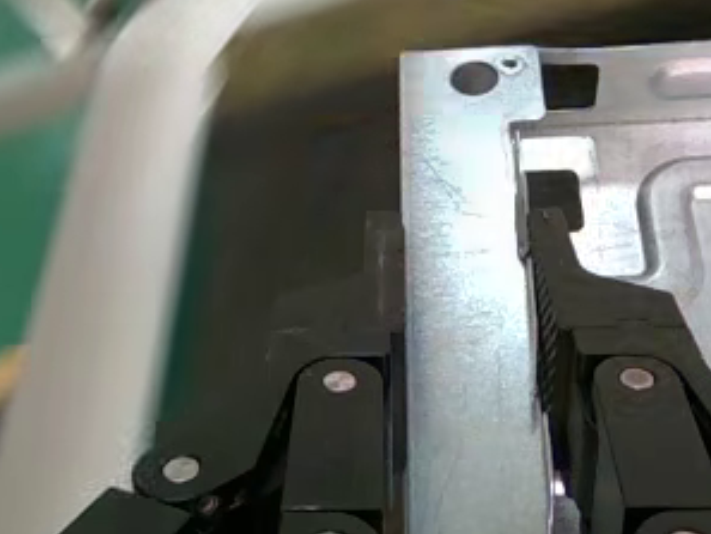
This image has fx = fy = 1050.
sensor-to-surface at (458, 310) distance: 151 millimeters
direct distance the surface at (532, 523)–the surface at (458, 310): 33 millimeters
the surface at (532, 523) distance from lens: 132 millimeters
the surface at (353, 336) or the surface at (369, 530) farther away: The surface at (353, 336)
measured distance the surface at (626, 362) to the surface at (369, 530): 41 millimeters
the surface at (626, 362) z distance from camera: 122 millimeters
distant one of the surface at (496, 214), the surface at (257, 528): The surface at (496, 214)
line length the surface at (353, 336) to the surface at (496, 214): 40 millimeters
